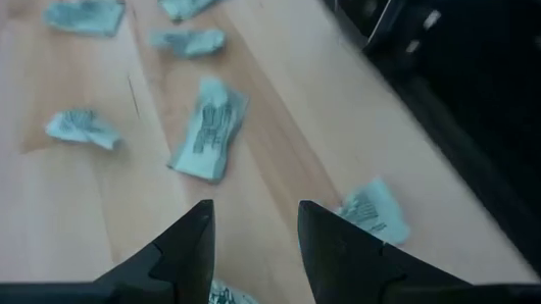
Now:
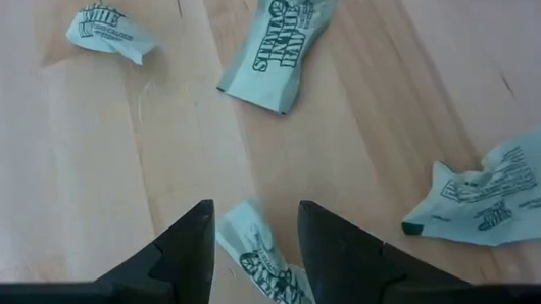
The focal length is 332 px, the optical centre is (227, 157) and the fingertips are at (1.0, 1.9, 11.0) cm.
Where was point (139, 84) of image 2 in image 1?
[105, 165]
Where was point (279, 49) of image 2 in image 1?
[210, 138]
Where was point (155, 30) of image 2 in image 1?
[120, 126]
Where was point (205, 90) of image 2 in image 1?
[157, 167]
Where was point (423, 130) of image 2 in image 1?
[306, 185]
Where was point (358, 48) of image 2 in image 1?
[263, 137]
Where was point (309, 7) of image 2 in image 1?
[229, 111]
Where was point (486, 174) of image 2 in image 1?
[345, 208]
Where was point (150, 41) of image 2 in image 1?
[116, 133]
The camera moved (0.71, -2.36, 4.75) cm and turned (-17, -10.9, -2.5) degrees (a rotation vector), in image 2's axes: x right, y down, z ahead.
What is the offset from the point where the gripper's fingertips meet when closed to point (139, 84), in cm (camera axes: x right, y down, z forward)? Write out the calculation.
Same point in image 1: (105, 165)
Lens distortion: small
Corrected for the turn = (105, 165) rotated by (17, 10.9, 2.5) degrees = (172, 62)
Parallax in x = 172 - 139 = 33 px
Pixels from centre = 172 - 227 = -55 px
Depth = (focal length * move right - pixels from centre * move ahead) / parallax = (332 * 0.71 - (-55) * 4.75) / 33 = (235.72 - (-261.25)) / 33 = 496.97 / 33 = 15.1 cm
Right of the camera = (x - centre x) * depth / focal length = (139 - 227) * 15.1 / 332 = -4.0 cm
Down from the camera = (y - centre y) * depth / focal length = (84 - 157) * 15.1 / 332 = -3.3 cm
From the fingertips = (right, down, depth) - fingertips = (-4.0, -3.3, 15.1) - (1.0, 1.9, 11.0) = (-5.0, -5.2, 4.1) cm
Between the fingers? no
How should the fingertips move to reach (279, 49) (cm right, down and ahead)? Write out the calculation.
Same point in image 1: (210, 138)
Lens distortion: small
Corrected for the turn = (210, 138) rotated by (17, 10.9, 2.5) degrees = (278, 34)
Parallax in y = 34 - 49 = -15 px
Pixels from centre = 34 - 157 = -123 px
Depth = (focal length * move down - pixels from centre * move ahead) / parallax = (332 * (-2.36) - (-123) * 4.75) / (-15) = (-783.52 - (-584.25)) / (-15) = -199.27 / (-15) = 13.3 cm
Right of the camera = (x - centre x) * depth / focal length = (279 - 227) * 13.3 / 332 = 2.1 cm
Down from the camera = (y - centre y) * depth / focal length = (49 - 157) * 13.3 / 332 = -4.3 cm
From the fingertips = (right, down, depth) - fingertips = (2.1, -4.3, 13.3) - (1.0, 1.9, 11.0) = (1.1, -6.2, 2.3) cm
Between the fingers? no
